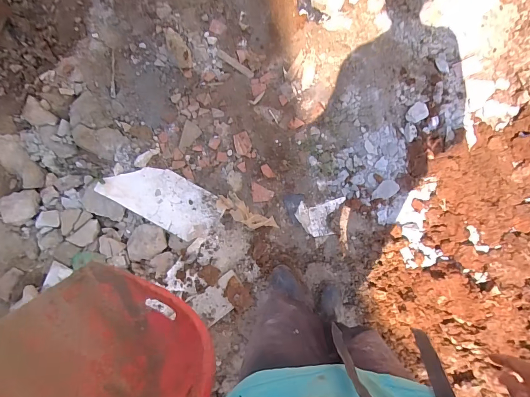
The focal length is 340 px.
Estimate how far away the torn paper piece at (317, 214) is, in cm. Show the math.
Edges: (300, 202), (344, 201)
Actual span ≈ 16.0 cm
Apparent span = √((344 − 300)² + (202 − 201)²) = 44 px
Depth = focal length × actual span / apparent span = 340 × 16.0 / 44 = 123.6 cm
